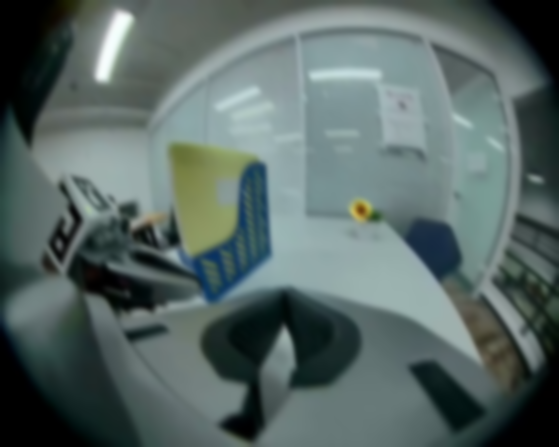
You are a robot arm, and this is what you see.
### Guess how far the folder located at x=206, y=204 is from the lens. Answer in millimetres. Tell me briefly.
The folder located at x=206, y=204 sits 230 mm from the camera.

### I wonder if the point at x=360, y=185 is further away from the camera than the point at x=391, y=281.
Yes.

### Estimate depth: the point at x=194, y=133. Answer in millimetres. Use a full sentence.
The camera sees the point at x=194, y=133 at a depth of 1202 mm.

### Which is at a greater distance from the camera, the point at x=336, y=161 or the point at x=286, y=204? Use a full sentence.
Depth comparison of the point at x=336, y=161 and the point at x=286, y=204: the farther is the point at x=286, y=204.

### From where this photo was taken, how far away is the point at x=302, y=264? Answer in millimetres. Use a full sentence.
The point at x=302, y=264 has a depth from the camera of 406 mm.

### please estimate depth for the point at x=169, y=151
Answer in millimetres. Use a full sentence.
The image puts the point at x=169, y=151 at a depth of 158 mm.

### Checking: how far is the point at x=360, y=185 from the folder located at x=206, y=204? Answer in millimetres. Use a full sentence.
The point at x=360, y=185 and the folder located at x=206, y=204 sit about 903 mm from each other.

